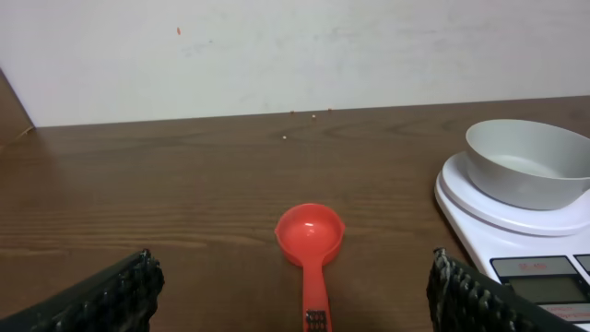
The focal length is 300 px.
measured depth of point <376, 154>:
45.2 cm
farther from viewpoint point <16, 266> vs the wall at pixel <370, 55>:
The wall at pixel <370, 55>
viewer distance to point <560, 97>:
59.7 cm
point <487, 286> camera depth:
7.6 cm
the wall at pixel <370, 55>–point <341, 316> distance:
46.1 cm
lens-to-point <341, 316> distance:
24.2 cm
